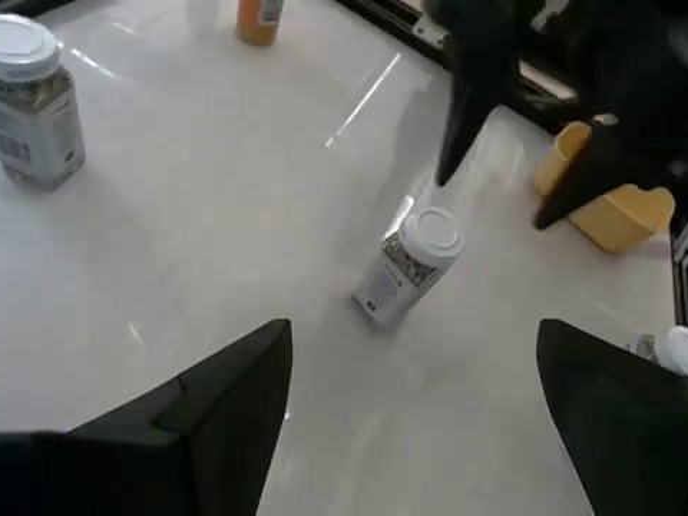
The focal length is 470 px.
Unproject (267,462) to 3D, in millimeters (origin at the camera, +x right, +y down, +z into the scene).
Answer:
(-15, 40, 91)

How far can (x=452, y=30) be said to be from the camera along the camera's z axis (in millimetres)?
200

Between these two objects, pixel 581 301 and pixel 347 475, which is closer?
pixel 347 475

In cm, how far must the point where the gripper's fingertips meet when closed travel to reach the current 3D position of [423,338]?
28.7

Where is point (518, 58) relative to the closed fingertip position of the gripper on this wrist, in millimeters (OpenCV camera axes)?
(64, -114, 105)

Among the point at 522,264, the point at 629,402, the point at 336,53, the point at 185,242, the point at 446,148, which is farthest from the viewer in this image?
the point at 336,53

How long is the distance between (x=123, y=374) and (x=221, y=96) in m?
0.288

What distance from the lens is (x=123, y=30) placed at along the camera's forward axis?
0.479 meters

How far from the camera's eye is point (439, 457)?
1.099ft

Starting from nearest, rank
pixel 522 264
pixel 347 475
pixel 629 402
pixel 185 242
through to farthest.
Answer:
pixel 629 402 < pixel 347 475 < pixel 185 242 < pixel 522 264

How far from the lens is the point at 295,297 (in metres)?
0.373

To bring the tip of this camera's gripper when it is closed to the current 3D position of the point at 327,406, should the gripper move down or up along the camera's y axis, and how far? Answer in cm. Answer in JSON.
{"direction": "down", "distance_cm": 8.6}

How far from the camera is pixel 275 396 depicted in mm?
94

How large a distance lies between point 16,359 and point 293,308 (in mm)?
176

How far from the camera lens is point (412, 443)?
1.099 ft

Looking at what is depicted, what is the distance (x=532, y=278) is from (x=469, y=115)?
0.929 ft

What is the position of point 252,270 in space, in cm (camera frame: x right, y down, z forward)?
(-7.1, 1.0, 37.4)

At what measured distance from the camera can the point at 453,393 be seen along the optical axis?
1.205ft

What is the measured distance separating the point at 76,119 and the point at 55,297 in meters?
0.127

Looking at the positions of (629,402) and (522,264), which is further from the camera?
(522,264)

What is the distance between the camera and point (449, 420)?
353 mm

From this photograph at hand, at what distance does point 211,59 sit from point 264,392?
48.6 cm

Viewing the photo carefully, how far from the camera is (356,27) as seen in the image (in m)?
0.623

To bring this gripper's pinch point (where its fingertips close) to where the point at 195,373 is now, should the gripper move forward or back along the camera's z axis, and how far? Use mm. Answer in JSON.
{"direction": "back", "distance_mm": 30}

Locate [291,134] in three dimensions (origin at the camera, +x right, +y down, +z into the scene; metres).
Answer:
(-0.052, -0.124, 0.473)

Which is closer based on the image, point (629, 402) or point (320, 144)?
point (629, 402)

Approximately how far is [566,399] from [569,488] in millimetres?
333
